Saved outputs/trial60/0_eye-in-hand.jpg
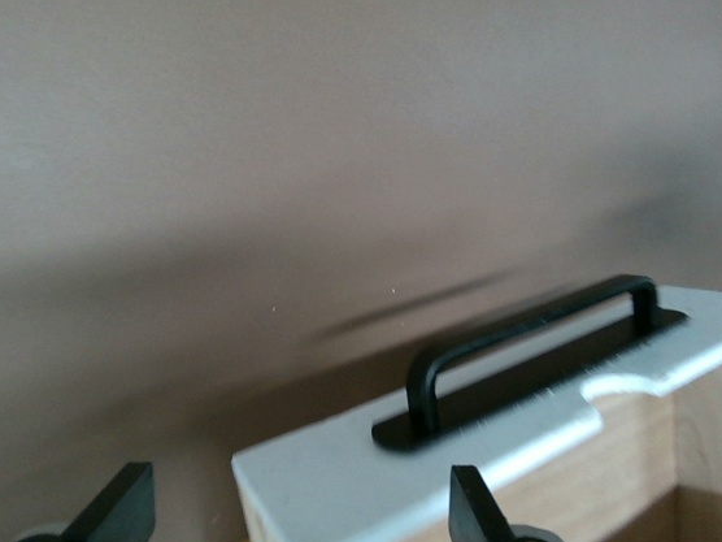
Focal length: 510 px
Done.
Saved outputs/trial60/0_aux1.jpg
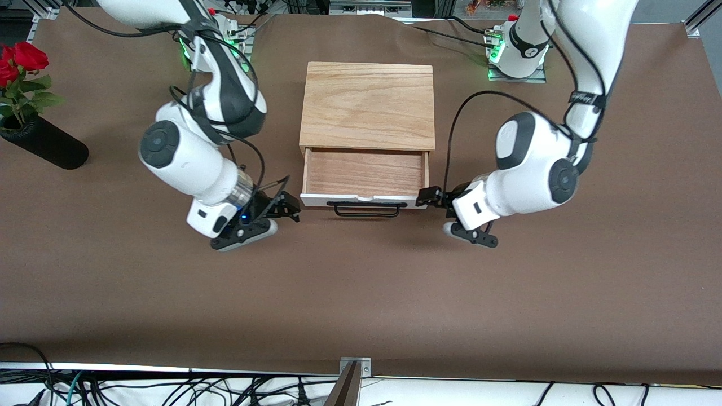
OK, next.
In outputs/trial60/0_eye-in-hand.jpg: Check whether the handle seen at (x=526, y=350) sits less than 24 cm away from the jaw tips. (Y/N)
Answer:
Y.
